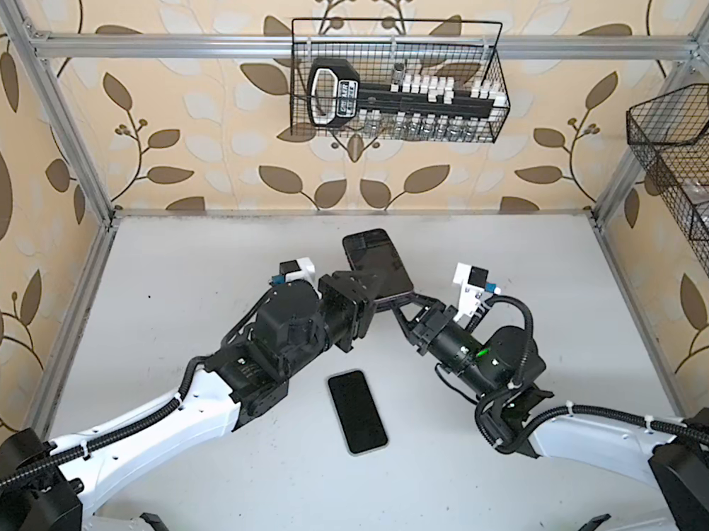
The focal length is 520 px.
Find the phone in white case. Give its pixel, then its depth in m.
(359, 416), 0.903 m
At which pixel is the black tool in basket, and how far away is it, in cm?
(336, 97), 85.3 cm
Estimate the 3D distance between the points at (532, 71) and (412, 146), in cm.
26.9
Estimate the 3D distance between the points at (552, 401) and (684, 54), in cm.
72.0
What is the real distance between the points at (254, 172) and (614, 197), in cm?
82.3
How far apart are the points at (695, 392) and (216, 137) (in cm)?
105.0
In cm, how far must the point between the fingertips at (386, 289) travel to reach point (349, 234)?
11.5
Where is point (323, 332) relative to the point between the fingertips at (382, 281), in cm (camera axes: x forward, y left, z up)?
-10.0, 8.5, -6.0
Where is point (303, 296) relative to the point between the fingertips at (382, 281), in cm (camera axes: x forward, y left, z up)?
-16.4, 10.7, -1.2
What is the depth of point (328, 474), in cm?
85.6
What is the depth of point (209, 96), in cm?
102.8
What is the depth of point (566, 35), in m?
0.93
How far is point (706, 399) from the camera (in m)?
0.94
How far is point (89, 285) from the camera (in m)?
1.15
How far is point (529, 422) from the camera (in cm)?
62.3
